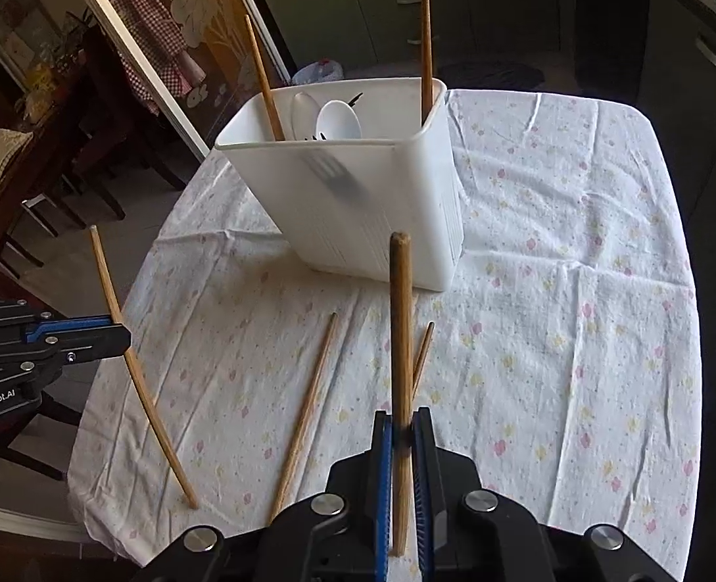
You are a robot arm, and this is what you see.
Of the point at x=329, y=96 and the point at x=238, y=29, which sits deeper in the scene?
The point at x=238, y=29
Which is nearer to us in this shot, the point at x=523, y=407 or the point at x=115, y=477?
The point at x=523, y=407
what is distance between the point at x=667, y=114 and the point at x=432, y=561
101.1 cm
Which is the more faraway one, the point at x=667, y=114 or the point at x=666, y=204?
The point at x=667, y=114
